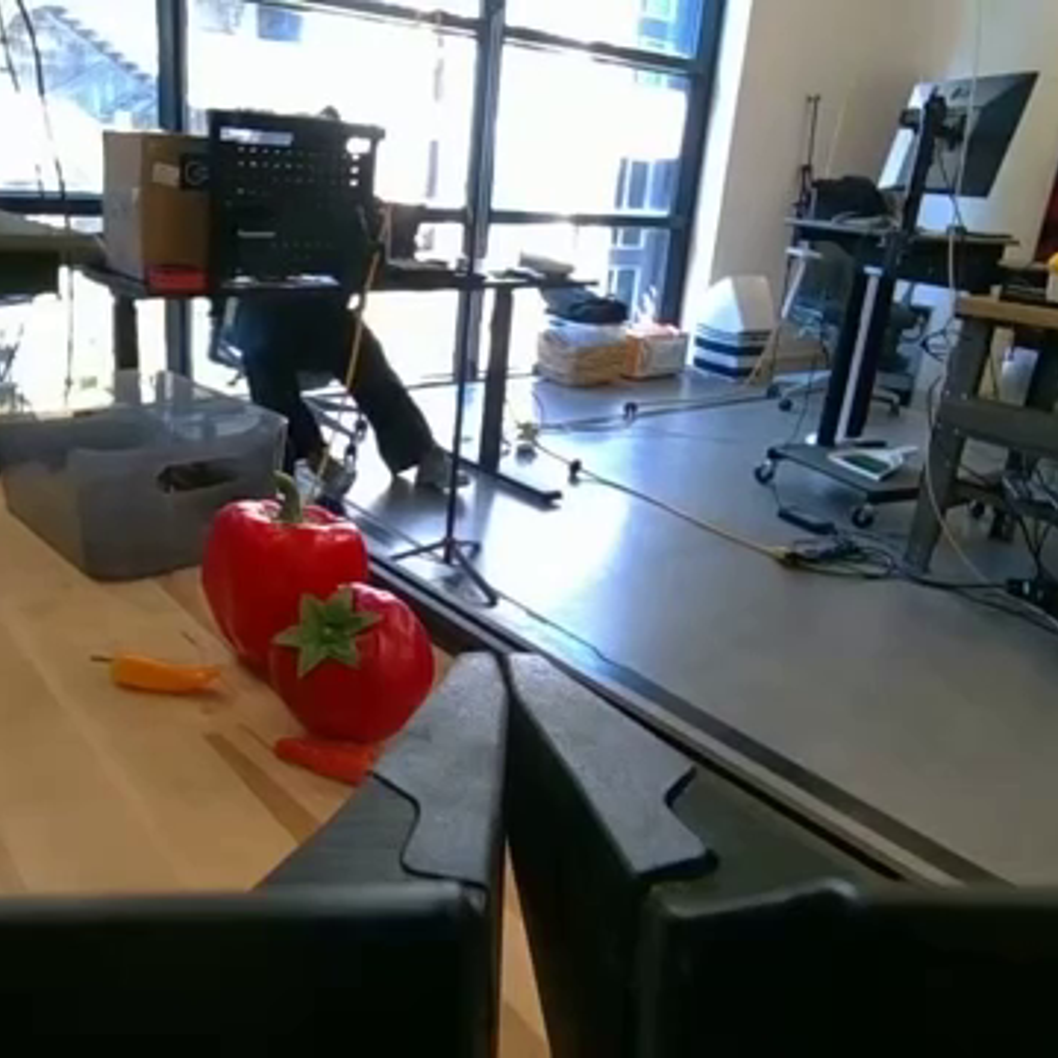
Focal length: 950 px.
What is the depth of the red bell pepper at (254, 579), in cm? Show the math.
Physical span ≈ 7.6 cm
Edge pixels: (214, 615), (327, 515)
Span in the image = √((327 − 214)² + (615 − 515)²) = 151 px
Distance = focal length × physical span / span in the image = 950 × 7.6 / 151 = 47.8 cm
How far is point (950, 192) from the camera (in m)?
3.007
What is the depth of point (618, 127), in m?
4.897
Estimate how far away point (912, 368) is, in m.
4.666
